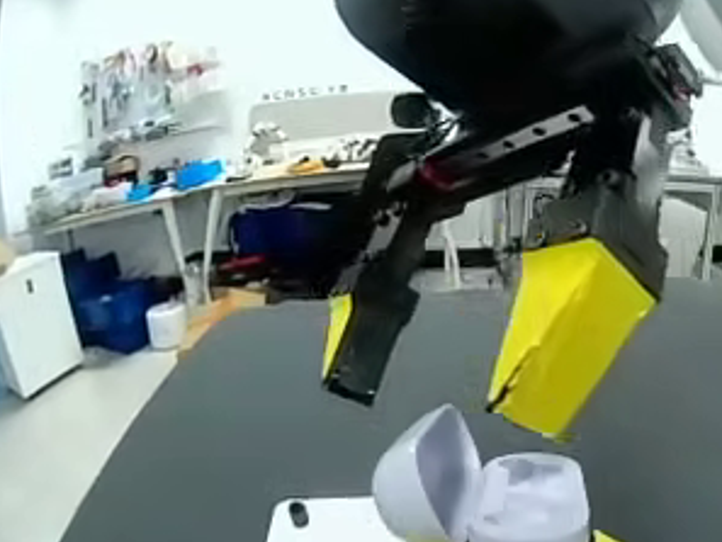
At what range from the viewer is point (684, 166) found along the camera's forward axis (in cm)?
203.9

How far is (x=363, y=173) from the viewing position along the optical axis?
2.493 meters

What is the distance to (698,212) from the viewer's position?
2.455m

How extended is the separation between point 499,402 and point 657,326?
1.581ft

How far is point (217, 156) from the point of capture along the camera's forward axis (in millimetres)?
3078

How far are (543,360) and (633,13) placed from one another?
0.496 ft

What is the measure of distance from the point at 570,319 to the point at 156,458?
383mm

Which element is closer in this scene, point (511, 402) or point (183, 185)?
point (511, 402)

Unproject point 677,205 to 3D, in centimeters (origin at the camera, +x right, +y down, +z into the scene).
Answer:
(183.6, -44.9, 262.8)

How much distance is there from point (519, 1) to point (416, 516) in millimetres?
140

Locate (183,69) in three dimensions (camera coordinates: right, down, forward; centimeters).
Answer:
(-120.6, -126.0, 295.9)

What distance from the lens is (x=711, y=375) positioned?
0.372m

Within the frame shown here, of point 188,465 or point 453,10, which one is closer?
point 453,10

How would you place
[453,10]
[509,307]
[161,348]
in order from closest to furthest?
[453,10] < [509,307] < [161,348]

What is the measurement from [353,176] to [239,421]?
7.117 ft

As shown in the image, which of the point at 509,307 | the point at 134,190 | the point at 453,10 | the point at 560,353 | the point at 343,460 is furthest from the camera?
the point at 134,190

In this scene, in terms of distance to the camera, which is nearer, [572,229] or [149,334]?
[572,229]

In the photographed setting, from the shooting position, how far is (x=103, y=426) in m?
1.924

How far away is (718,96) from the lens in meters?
2.251

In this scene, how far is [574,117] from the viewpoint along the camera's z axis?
0.138m

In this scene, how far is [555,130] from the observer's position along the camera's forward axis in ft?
0.484

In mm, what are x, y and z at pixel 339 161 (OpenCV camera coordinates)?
(-132, -553, 2601)

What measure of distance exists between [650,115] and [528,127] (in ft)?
0.155
